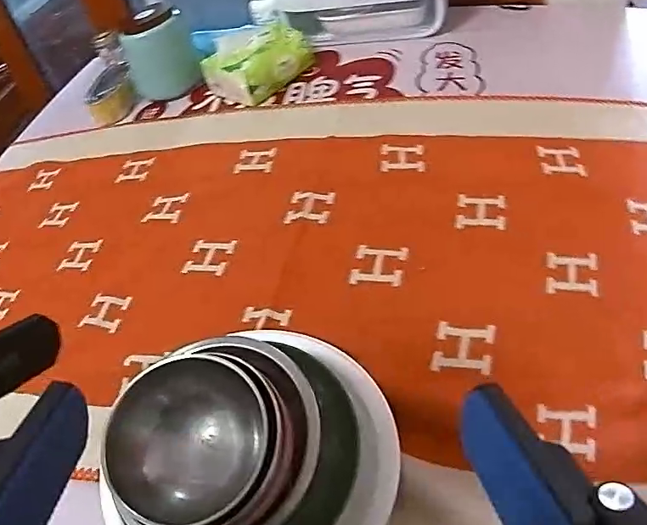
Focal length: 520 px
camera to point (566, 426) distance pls Point (566, 426) sits 32.9 centimeters from the camera.
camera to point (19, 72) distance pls Point (19, 72) sits 107.6 centimeters from the camera.
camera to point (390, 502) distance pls Point (390, 502) sits 30.7 centimeters from the camera.
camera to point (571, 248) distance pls Point (571, 248) sits 42.6 centimeters from the camera.
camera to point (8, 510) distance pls Point (8, 510) sits 7.1 centimeters from the camera.
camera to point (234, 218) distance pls Point (234, 218) sits 53.8 centimeters from the camera.
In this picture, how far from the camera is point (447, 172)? The camera is separated from point (447, 172) by 51.8 centimeters.
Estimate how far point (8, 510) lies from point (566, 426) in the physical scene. distance from point (566, 426) to point (8, 510) is roughly 35.2 centimeters
